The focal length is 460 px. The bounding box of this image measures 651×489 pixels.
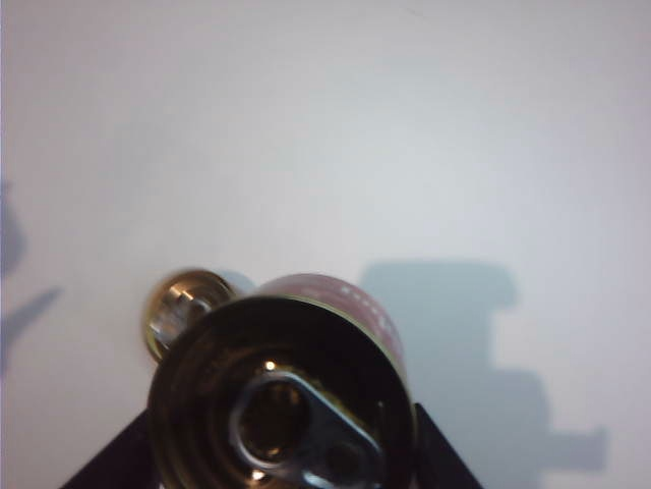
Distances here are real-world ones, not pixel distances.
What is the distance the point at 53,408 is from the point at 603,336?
0.32 metres

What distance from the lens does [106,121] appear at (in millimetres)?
333

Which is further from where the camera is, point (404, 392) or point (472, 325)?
point (472, 325)

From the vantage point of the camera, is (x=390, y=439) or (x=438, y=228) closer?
(x=390, y=439)

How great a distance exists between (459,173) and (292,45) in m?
0.15

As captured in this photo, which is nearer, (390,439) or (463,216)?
(390,439)

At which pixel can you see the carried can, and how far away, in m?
(286, 408), 0.087 m

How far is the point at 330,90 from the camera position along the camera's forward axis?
1.025 ft

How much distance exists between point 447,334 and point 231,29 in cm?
26.0

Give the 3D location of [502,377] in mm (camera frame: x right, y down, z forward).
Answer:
(93, 72, 250)

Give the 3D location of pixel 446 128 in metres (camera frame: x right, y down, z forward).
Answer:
(0.072, -0.072, 0.293)

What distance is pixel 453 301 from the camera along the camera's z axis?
0.27 meters

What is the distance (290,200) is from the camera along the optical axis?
0.30 m

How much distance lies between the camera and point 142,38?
34.7cm

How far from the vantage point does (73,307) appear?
299mm

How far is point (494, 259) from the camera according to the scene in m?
0.27

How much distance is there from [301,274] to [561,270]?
0.15 metres

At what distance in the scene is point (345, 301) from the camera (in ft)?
0.87
